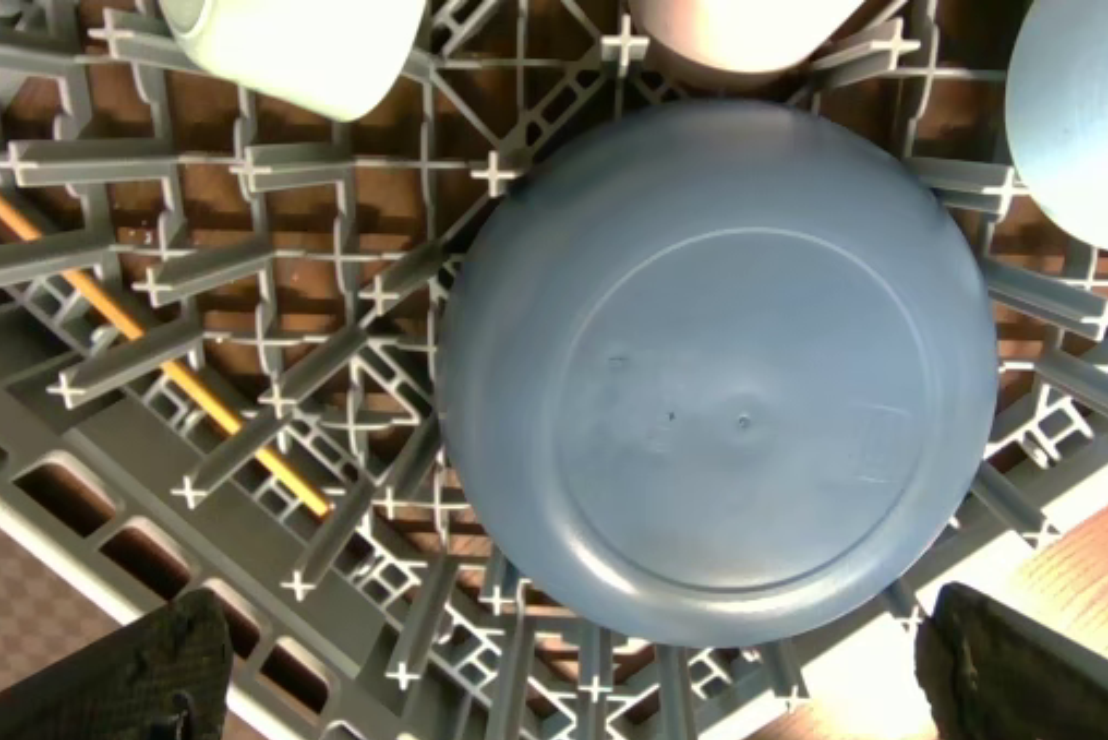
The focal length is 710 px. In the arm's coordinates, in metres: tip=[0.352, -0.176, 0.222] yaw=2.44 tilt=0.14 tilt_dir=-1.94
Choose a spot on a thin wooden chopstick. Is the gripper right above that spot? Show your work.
Thin wooden chopstick: pixel (134, 328)
Spot straight below the gripper: (584, 383)
Offset right in the picture ≈ -0.201 m
Offset up in the picture ≈ -0.004 m
Picture right, in the arm's axes = (cos(yaw), sin(yaw)) = (cos(2.44), sin(2.44)) = (-0.764, 0.645)
Picture up, in the arm's axes = (-sin(yaw), cos(yaw)) = (-0.645, -0.764)
Move = offset right · picture right + offset up · picture up = -0.201 · (-0.764, 0.645) + (-0.004) · (-0.645, -0.764) = (0.156, -0.127) m
New position = tip + move = (0.352, -0.176) + (0.156, -0.127) = (0.508, -0.303) m
Distance to move = √(0.156² + (-0.127)²) = 0.201 m
Lined up (within 0.02 m)? 0.201 ≥ 0.02, so no
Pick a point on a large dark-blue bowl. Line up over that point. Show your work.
Large dark-blue bowl: pixel (718, 372)
Spot straight below the gripper: (584, 383)
Offset right in the picture ≈ 0.040 m
Offset up in the picture ≈ 0.004 m
Picture right, in the arm's axes = (cos(yaw), sin(yaw)) = (cos(2.44), sin(2.44)) = (-0.764, 0.645)
Picture up, in the arm's axes = (-sin(yaw), cos(yaw)) = (-0.645, -0.764)
Move = offset right · picture right + offset up · picture up = 0.040 · (-0.764, 0.645) + 0.004 · (-0.645, -0.764) = (-0.033, 0.023) m
New position = tip + move = (0.352, -0.176) + (-0.033, 0.023) = (0.319, -0.153) m
Distance to move = √((-0.033)² + 0.023²) = 0.040 m
Lined up before the move (within 0.02 m)? 0.040 ≥ 0.02, so no
